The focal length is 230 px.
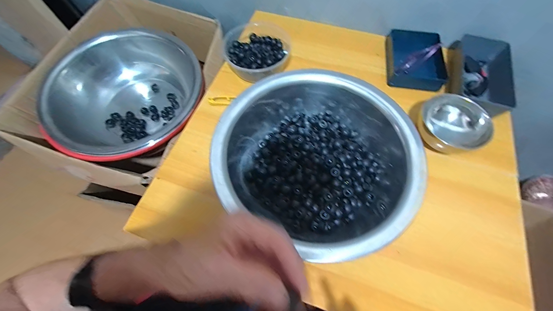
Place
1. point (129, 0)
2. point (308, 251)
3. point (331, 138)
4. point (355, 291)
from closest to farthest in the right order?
point (308, 251) < point (355, 291) < point (331, 138) < point (129, 0)

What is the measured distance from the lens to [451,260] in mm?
352

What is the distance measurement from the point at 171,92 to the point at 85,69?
0.629 ft

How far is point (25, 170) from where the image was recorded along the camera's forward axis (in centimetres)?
93.0

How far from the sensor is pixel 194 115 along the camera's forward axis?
18.46 inches

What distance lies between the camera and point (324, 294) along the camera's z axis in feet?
1.093

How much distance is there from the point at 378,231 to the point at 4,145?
58.10 inches

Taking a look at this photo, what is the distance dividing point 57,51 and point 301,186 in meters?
0.628

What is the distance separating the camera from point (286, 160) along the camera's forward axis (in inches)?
15.25

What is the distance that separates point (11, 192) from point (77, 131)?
675mm

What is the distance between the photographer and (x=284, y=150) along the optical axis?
1.313 feet

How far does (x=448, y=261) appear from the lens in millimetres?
351

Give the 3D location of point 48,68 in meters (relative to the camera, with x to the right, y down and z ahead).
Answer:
(-0.502, -0.191, 0.516)

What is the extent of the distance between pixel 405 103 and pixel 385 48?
0.156 metres

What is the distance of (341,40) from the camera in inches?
22.41

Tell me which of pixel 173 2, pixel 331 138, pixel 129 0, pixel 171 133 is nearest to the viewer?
pixel 331 138

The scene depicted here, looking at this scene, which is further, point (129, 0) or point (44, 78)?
point (129, 0)

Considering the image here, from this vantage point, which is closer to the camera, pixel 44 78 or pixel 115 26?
pixel 44 78

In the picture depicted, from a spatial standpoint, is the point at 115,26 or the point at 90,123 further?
the point at 115,26

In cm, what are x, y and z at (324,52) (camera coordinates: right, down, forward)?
(11.2, -23.8, 54.6)

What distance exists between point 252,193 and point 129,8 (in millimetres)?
643

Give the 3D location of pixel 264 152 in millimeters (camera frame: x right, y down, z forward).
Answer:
(-20, -6, 404)

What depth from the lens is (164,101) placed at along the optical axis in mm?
615
